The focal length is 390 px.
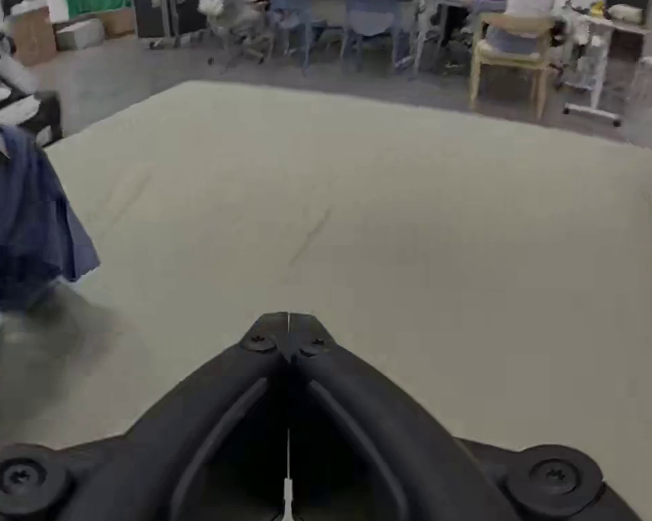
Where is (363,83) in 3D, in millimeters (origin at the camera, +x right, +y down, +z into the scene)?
(346, -1481, 3045)

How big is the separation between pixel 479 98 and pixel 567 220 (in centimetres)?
247.2

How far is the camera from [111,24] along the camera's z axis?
5898 millimetres

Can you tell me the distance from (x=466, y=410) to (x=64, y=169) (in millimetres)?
1095

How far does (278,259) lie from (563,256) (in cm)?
51.9

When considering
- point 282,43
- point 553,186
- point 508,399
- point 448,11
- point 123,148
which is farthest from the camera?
point 282,43

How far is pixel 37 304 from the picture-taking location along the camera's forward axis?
1.814 ft

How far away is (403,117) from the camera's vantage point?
3.745 ft

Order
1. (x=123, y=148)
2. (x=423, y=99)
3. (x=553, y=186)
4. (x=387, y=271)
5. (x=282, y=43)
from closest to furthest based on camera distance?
(x=387, y=271) < (x=553, y=186) < (x=123, y=148) < (x=423, y=99) < (x=282, y=43)

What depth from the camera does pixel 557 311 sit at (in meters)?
0.56

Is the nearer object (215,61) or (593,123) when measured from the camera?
(593,123)

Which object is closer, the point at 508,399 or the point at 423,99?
the point at 508,399

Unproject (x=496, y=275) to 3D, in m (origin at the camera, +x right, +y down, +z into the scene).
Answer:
(0.286, 0.037, 0.624)

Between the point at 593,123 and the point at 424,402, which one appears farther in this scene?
the point at 593,123

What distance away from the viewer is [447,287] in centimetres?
61.2

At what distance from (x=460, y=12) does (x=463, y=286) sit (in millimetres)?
4211

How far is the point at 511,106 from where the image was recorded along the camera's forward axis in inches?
104.21

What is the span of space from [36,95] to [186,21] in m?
3.52

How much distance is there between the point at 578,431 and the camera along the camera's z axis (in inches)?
16.20

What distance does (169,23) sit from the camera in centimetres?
430.2

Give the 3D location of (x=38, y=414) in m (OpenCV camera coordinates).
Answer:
(-0.371, 0.238, 0.415)

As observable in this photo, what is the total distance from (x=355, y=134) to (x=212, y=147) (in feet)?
1.32

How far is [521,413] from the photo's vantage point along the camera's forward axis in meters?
0.45
